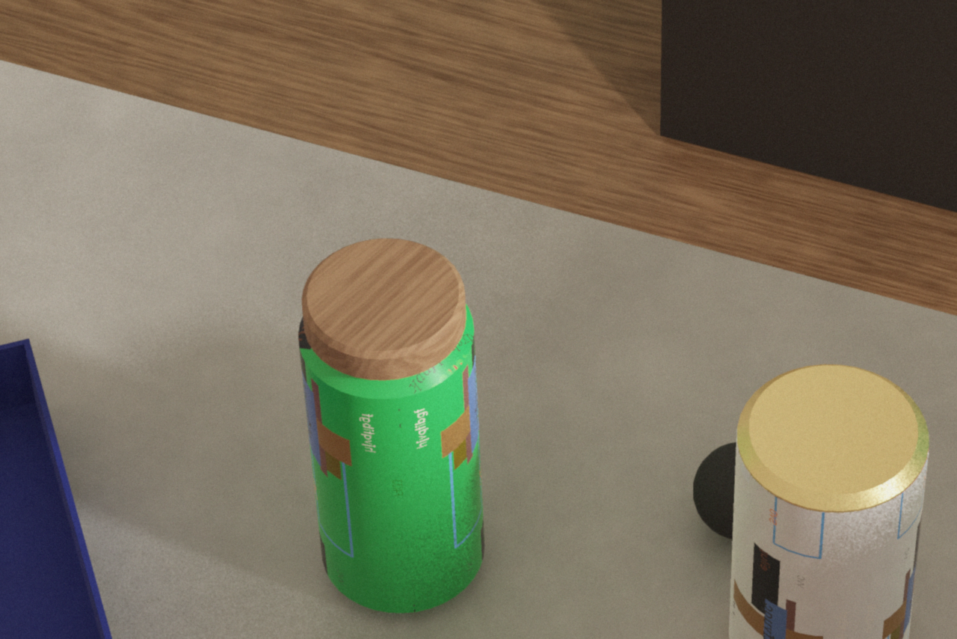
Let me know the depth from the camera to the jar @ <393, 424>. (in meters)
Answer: 1.16
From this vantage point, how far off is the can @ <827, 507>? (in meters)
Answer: 1.12
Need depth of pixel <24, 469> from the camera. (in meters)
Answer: 1.29
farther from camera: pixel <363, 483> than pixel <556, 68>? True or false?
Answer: false
